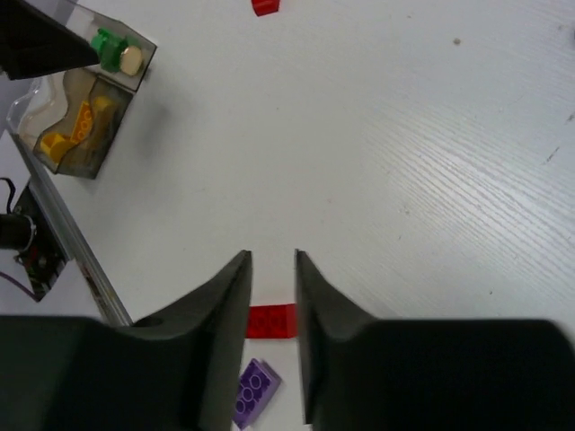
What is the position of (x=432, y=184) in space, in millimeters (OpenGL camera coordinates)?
(125, 31, -304)

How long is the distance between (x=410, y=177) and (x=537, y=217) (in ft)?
0.332

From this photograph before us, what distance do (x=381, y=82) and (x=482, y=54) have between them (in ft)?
0.284

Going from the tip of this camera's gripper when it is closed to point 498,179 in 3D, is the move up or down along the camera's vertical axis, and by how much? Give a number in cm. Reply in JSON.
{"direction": "up", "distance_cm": 5.0}

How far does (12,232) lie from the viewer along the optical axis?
0.588m

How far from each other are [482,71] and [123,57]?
456mm

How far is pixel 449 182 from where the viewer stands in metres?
0.297

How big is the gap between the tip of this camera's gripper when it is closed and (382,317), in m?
0.196

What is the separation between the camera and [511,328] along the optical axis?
34mm

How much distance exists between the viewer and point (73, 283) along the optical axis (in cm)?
56.1

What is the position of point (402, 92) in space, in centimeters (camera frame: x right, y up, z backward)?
(10.8, 12.0, -32.7)

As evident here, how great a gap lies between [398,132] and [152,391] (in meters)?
0.316

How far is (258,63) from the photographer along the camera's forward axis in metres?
0.424

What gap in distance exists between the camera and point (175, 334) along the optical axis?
6.5 centimetres

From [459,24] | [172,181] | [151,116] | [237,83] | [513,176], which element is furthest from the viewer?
[151,116]

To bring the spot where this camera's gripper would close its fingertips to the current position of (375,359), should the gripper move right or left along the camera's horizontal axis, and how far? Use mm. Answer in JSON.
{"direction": "right", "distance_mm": 17}

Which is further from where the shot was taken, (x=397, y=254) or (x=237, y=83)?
(x=237, y=83)

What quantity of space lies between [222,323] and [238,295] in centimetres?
3.0

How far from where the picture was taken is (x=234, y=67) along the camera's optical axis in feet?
1.453

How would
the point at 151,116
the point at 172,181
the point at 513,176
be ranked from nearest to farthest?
the point at 513,176 < the point at 172,181 < the point at 151,116

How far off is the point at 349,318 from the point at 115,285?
510mm

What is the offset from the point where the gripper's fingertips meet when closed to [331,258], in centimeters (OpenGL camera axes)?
(4.8, -2.0, -19.3)

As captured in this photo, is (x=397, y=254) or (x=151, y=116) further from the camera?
(x=151, y=116)

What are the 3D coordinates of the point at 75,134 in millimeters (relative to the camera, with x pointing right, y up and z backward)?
(-323, 131, -528)

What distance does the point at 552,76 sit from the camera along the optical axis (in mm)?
269

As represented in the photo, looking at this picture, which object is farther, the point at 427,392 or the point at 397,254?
the point at 397,254

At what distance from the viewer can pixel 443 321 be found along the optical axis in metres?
0.034
